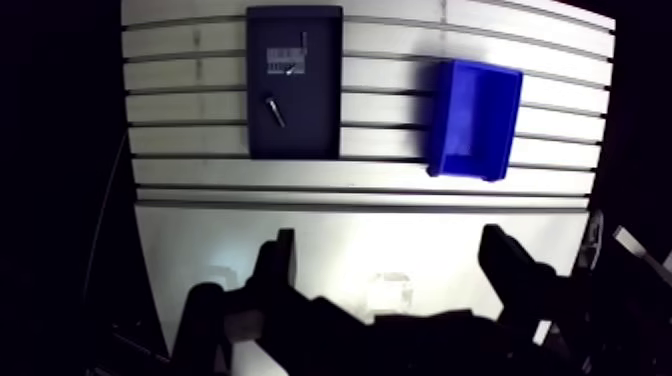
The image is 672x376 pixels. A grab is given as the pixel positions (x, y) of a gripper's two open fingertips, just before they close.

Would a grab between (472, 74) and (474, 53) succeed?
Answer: Yes

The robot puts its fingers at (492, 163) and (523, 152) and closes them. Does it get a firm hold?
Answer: No

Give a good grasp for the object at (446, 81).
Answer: [[426, 107], [458, 106]]

